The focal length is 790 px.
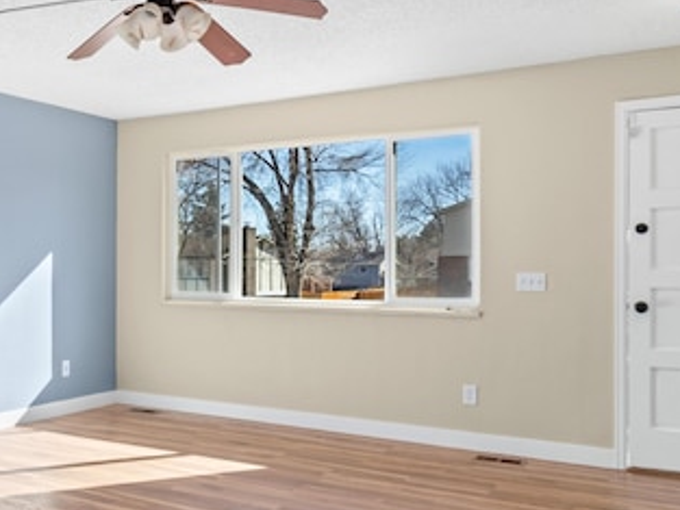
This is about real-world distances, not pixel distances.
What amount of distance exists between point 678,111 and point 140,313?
4227 mm

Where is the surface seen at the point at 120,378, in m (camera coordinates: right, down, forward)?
(-1.91, 1.08, 6.66)

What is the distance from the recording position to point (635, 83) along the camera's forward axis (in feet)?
15.9

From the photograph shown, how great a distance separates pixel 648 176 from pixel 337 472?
2.46m

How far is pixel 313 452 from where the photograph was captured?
4.99m

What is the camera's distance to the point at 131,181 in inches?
265

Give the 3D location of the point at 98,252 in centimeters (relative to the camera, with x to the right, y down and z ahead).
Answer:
(-203, -1, 654)

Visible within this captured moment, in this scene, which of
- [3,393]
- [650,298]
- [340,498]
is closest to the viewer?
[340,498]

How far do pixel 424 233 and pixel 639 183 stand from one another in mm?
1376

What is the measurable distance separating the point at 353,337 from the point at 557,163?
1.77m

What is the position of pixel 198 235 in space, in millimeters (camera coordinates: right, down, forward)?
(-1173, -148, 6505)

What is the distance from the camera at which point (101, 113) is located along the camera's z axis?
6.49 metres

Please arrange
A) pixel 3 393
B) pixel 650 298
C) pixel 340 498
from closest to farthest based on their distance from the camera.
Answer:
pixel 340 498 < pixel 650 298 < pixel 3 393

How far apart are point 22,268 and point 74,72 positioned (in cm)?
157

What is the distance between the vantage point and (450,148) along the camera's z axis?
5.44 metres

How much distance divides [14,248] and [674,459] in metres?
4.64

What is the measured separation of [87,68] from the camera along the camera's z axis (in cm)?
503

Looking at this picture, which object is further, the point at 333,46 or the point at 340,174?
the point at 340,174

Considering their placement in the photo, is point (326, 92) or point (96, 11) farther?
point (326, 92)

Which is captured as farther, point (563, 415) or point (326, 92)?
point (326, 92)

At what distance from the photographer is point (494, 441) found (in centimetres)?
507

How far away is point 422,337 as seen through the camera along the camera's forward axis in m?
5.39

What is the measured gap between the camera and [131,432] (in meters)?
5.47
